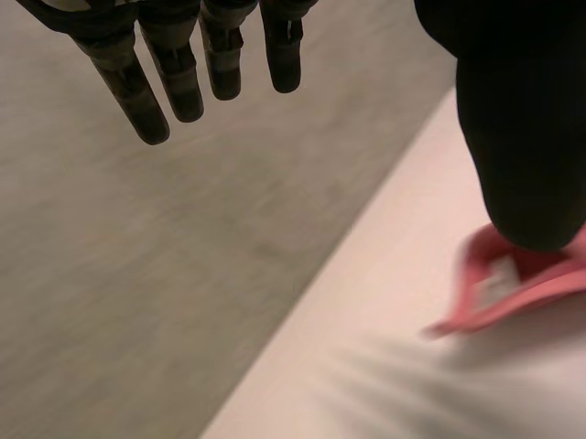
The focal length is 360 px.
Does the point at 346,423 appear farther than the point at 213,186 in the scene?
No

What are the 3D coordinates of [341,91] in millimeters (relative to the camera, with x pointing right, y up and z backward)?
(100, 276, -750)

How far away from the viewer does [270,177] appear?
2.178 ft

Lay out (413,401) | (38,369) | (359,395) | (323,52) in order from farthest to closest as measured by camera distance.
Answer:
(323,52), (38,369), (359,395), (413,401)

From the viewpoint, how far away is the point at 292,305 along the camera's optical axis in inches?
25.28

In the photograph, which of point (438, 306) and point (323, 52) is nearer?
point (438, 306)

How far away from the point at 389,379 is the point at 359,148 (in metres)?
0.523

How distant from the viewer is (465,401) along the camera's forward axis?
0.241 m

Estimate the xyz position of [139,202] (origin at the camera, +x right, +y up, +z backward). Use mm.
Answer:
(-247, 32, -575)

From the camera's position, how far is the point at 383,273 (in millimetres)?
459

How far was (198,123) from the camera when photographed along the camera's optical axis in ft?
2.064

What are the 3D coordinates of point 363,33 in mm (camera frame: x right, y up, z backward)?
(154, 421, -794)

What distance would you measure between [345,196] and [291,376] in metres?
0.374

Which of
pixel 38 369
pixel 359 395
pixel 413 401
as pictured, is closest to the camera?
pixel 413 401

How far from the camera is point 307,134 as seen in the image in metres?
0.705

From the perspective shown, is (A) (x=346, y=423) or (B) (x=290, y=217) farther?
(B) (x=290, y=217)

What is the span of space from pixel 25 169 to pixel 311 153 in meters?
0.469

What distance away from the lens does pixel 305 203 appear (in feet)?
2.234

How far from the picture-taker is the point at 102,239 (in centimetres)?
54.7

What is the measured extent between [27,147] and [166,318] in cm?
32.9

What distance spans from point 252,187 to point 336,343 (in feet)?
1.072

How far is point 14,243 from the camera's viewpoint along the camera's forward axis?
0.505m

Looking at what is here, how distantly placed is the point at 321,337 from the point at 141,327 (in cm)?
28.2
